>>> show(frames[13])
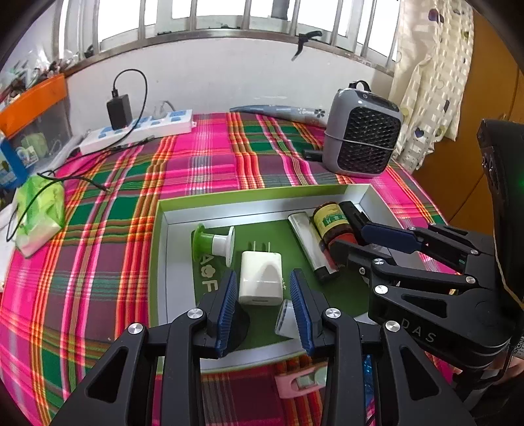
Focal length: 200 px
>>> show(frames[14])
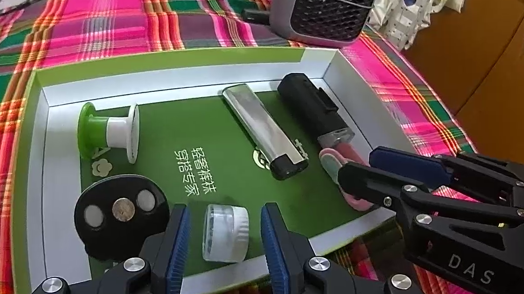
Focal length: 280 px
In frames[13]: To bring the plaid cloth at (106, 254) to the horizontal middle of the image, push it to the right.
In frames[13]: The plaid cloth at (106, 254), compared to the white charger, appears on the left side in the image.
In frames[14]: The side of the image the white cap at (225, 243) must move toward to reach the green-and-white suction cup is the left.
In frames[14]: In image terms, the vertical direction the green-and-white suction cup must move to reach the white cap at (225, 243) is down.
